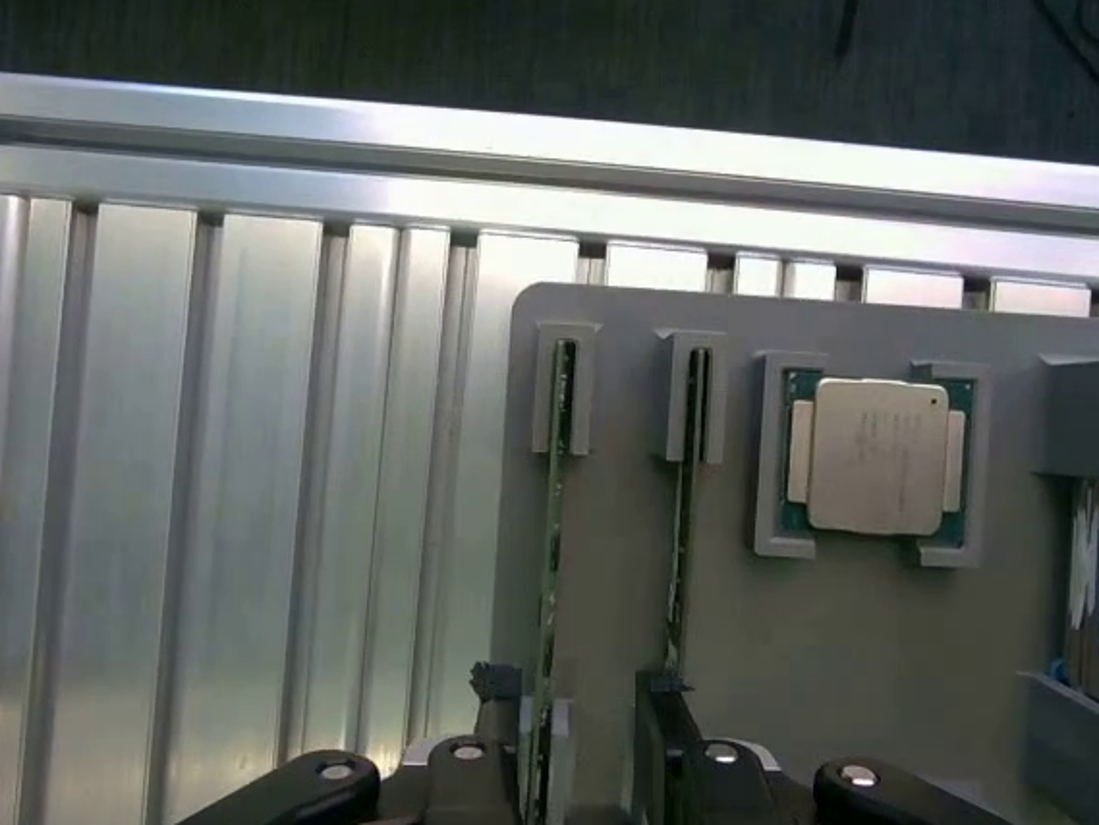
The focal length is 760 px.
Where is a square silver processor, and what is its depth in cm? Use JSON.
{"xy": [879, 431], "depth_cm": 21.3}
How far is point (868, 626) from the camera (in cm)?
22.5
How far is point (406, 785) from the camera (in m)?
0.097
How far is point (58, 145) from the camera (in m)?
0.241
